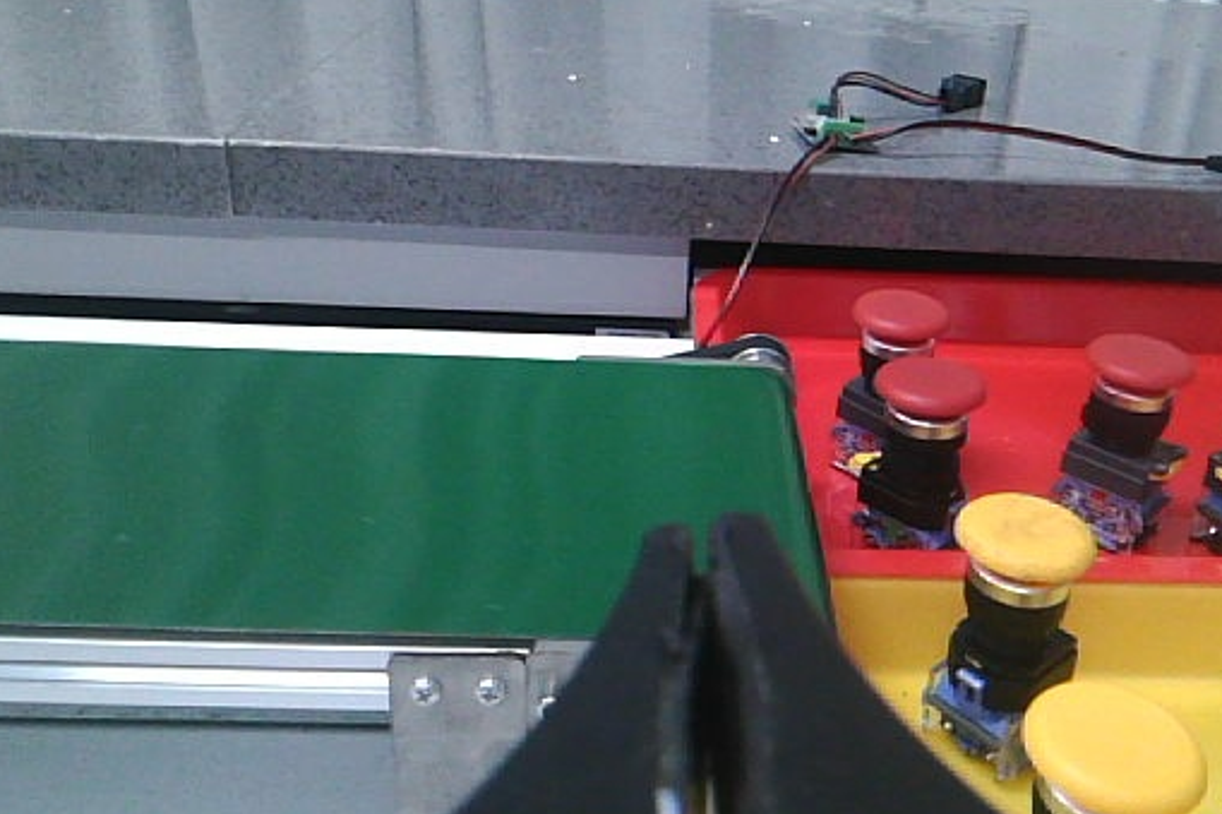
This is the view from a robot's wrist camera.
For my lab report, what is the width of the red button located at [927, 390]? (in millimeters)
around 37 mm
Looking at this photo, what's the depth of the yellow tray? (in millimeters)
around 388 mm
How far away from the viewer does the red button located at [927, 390] sit? (in millimeters)
around 402 mm
